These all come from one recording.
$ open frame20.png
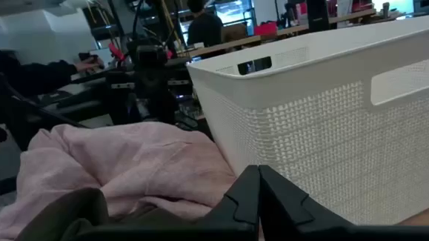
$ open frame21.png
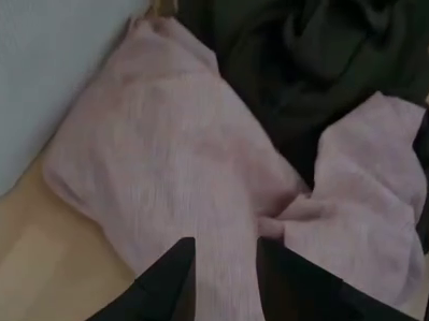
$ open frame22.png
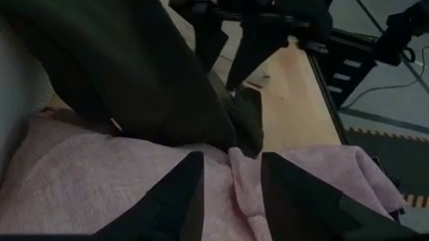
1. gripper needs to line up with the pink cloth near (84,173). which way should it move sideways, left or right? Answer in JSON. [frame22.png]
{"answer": "left"}
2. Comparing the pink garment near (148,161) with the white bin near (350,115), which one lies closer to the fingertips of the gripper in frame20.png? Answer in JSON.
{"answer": "white bin"}
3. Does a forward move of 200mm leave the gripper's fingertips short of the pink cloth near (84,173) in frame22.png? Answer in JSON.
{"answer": false}
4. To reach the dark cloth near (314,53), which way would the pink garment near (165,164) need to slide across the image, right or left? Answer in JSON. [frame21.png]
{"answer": "right"}
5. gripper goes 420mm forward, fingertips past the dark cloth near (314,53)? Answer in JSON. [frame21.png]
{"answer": true}
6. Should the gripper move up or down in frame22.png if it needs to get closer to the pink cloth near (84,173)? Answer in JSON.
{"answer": "down"}
